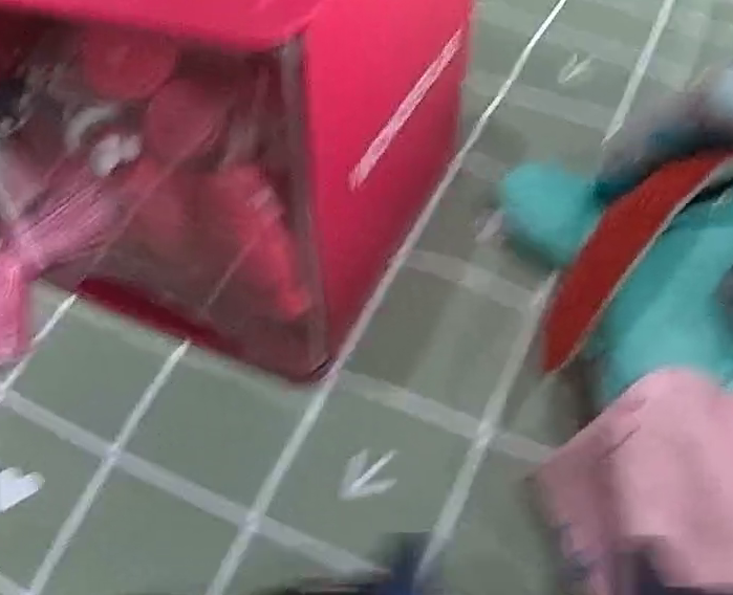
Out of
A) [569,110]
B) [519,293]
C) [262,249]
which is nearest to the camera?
[262,249]

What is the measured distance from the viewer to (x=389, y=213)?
22.4 centimetres

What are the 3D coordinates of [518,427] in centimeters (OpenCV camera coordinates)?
(4.1, 3.6, 21.0)

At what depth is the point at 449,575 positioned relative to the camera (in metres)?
0.19

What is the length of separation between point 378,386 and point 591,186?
92mm

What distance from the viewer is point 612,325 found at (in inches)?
7.72

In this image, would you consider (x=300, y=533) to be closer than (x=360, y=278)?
Yes

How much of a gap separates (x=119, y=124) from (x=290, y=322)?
2.61 inches

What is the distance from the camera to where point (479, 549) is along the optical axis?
0.621ft

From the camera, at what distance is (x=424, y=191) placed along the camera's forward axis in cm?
25.3

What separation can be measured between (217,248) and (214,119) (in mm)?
40

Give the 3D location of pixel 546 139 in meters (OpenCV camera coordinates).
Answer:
(0.064, -0.058, 0.279)

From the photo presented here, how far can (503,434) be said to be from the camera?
20.9 cm

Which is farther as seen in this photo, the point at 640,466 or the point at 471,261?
the point at 471,261

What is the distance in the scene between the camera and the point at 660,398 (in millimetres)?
157

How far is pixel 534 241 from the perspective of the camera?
0.24 m

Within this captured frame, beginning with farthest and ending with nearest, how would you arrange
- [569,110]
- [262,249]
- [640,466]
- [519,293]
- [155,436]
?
[569,110] > [519,293] > [155,436] > [262,249] > [640,466]

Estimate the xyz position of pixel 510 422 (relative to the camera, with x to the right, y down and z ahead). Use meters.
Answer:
(0.039, 0.034, 0.211)

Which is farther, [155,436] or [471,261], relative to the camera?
[471,261]

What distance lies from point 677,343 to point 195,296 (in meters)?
0.13

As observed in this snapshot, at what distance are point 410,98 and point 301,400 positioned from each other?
3.41 inches

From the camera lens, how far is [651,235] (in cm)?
17.7

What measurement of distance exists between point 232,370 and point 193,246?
0.04m
